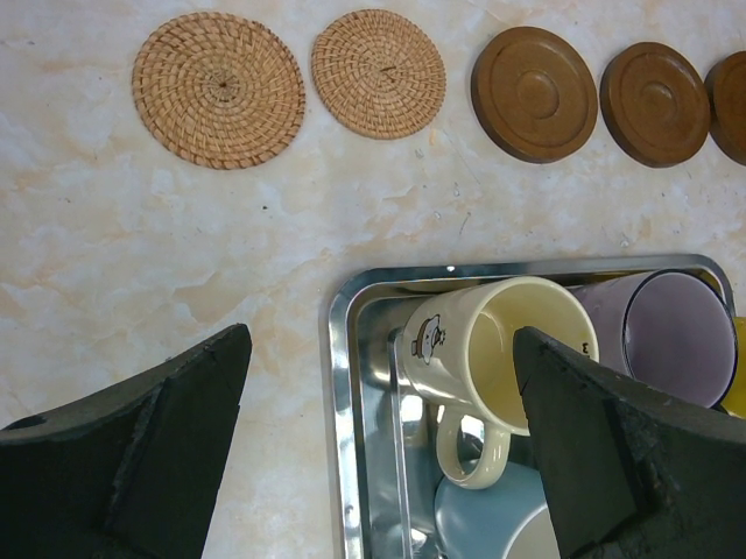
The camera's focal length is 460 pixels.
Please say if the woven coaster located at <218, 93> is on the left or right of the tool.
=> Left!
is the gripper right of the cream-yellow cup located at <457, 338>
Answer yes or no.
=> no
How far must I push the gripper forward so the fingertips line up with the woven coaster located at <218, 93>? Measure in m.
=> I'd say 0.199 m.
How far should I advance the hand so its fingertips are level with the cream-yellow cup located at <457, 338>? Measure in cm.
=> 4.3 cm from the fingertips.
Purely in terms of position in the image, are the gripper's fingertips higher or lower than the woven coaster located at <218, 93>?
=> The gripper's fingertips are lower in the image.
